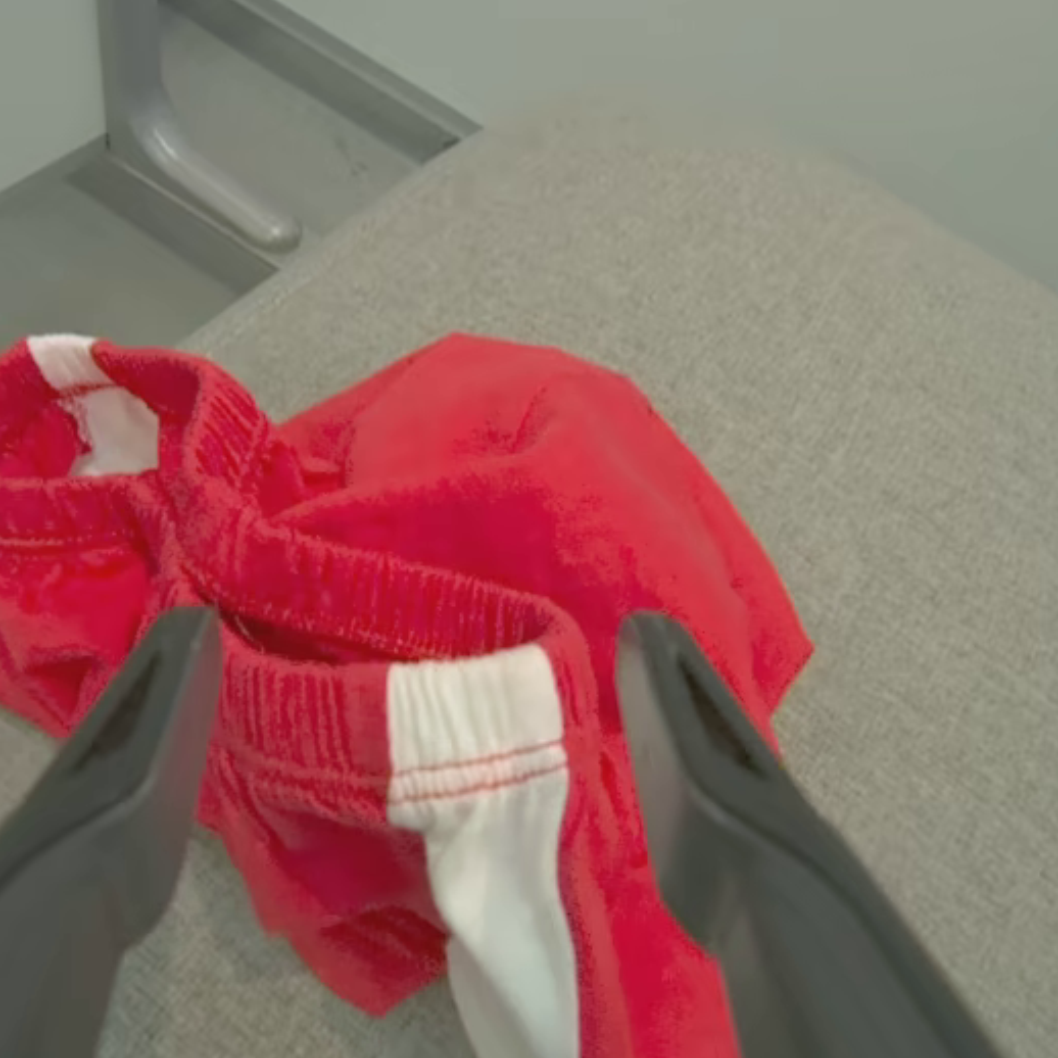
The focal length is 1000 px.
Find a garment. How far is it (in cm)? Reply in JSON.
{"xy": [427, 534], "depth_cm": 16.9}
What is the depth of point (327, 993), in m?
0.21
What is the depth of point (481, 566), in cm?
16.8
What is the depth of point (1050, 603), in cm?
28.5
